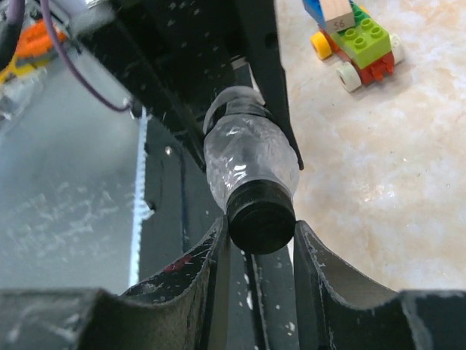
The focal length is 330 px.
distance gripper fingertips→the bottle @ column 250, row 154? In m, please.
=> About 0.04 m straight-line.
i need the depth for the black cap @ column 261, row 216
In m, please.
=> 0.13 m, roughly.
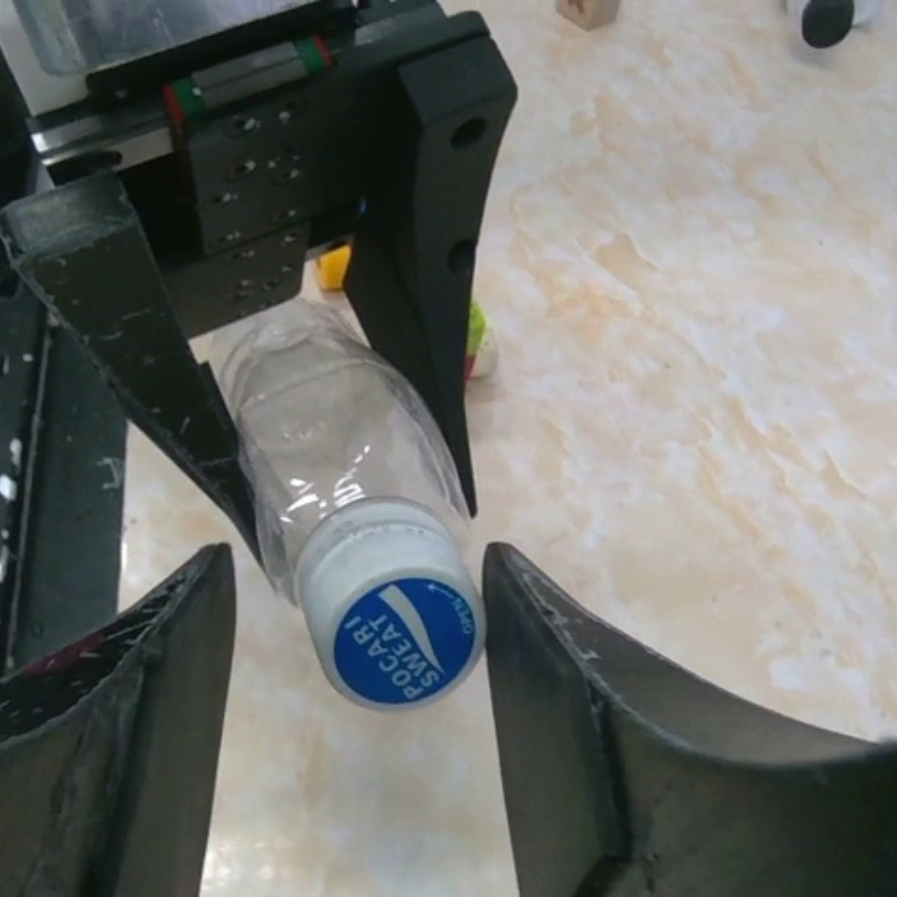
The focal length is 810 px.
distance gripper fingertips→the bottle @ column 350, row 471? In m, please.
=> About 0.02 m straight-line.
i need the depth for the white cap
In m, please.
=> 0.13 m, roughly.
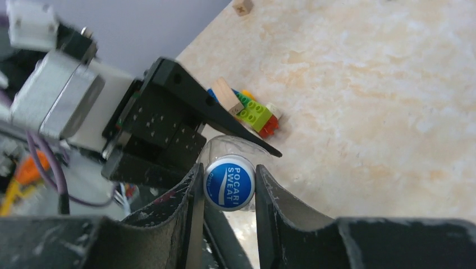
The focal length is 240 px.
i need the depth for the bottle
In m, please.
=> 0.13 m, roughly.
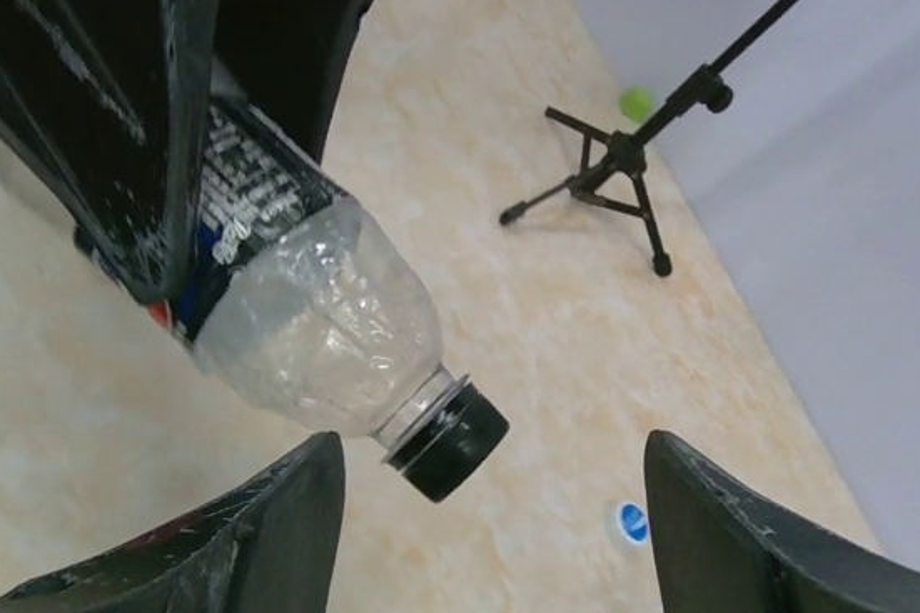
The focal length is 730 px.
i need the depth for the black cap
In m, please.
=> 0.18 m, roughly.
